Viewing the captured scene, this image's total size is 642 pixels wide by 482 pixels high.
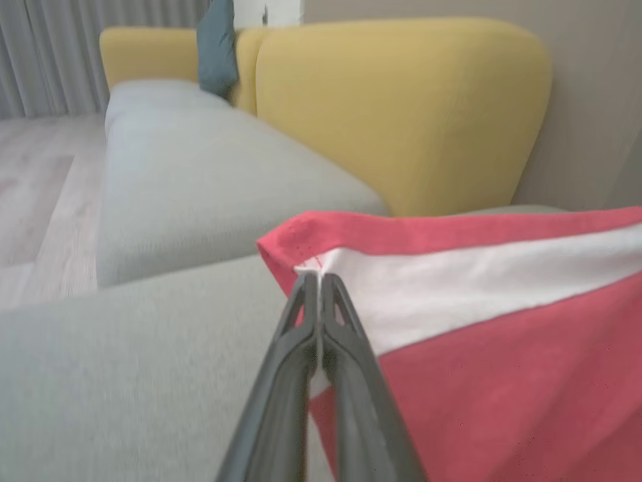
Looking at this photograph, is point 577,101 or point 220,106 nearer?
point 577,101

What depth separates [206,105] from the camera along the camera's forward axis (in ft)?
4.870

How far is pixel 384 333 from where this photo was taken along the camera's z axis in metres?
0.113

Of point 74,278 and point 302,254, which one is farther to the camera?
point 74,278

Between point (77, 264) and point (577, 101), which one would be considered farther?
point (77, 264)

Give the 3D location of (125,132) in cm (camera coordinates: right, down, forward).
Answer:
(-61.3, -34.1, 101.8)

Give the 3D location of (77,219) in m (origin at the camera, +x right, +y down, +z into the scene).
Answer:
(-0.944, -0.085, 1.236)

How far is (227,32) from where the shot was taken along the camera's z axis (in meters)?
1.558

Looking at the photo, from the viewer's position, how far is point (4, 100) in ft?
8.567

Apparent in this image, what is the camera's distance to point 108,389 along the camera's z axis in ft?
0.781

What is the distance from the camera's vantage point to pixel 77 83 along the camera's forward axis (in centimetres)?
283.5

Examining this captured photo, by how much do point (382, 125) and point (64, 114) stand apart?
3351mm

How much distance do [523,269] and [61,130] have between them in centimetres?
317.1

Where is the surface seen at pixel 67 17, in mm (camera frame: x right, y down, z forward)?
(-2074, -1835, 2608)

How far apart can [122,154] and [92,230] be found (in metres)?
0.509

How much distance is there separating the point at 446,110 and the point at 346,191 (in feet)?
0.792

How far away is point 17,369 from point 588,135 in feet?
3.133

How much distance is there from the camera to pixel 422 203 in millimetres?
700

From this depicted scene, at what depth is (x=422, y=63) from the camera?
635 mm

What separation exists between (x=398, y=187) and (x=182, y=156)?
0.507m

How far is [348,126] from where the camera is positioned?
86.7cm

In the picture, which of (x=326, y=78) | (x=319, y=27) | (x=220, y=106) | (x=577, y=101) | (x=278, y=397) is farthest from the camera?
(x=220, y=106)

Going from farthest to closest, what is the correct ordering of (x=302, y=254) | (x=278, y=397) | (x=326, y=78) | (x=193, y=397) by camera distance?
(x=326, y=78) → (x=193, y=397) → (x=302, y=254) → (x=278, y=397)
